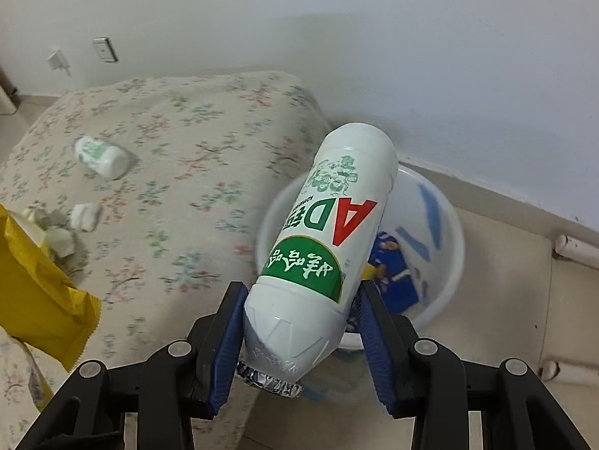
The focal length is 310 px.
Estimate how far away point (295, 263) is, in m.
0.103
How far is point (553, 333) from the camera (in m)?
0.430
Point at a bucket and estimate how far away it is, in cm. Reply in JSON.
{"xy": [446, 254], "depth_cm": 27.2}
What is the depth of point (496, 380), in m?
0.064
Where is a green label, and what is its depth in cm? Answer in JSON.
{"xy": [306, 266], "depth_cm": 10.2}
